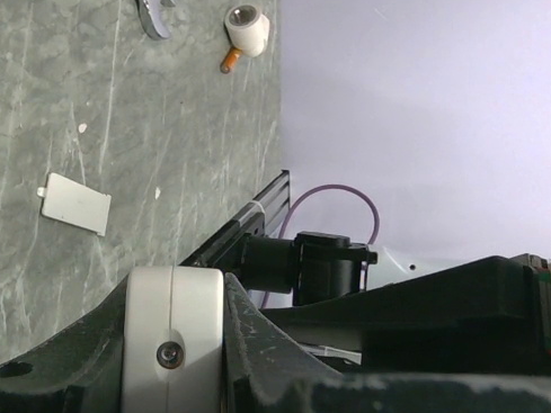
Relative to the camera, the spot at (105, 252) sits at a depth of 0.30 meters.
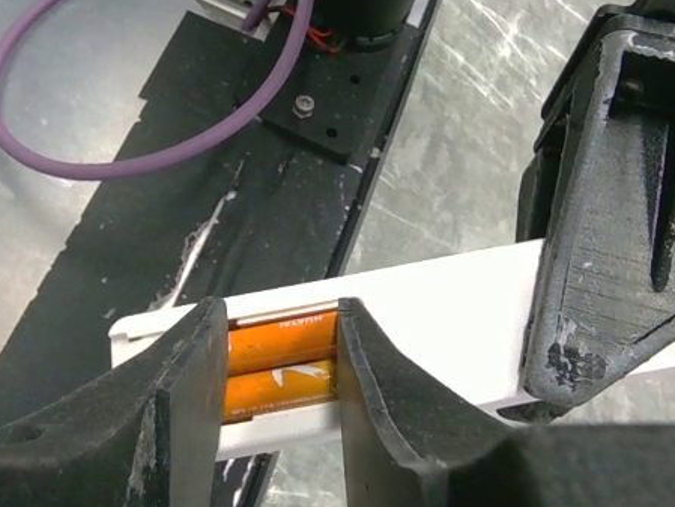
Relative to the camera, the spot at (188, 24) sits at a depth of 0.35 meters.
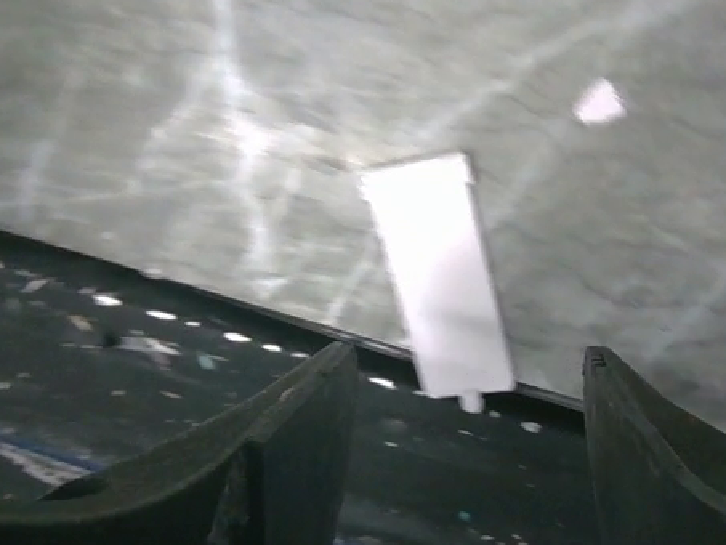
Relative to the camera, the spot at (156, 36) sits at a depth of 0.17 meters.
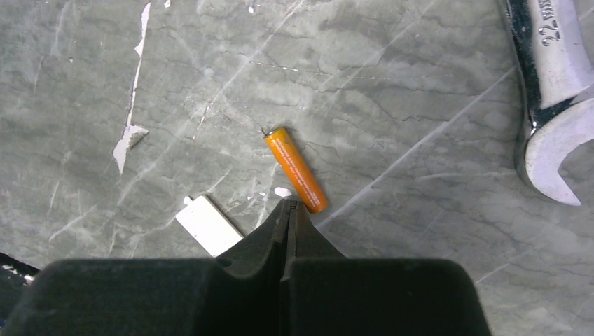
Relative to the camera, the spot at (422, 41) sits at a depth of 0.12 meters.
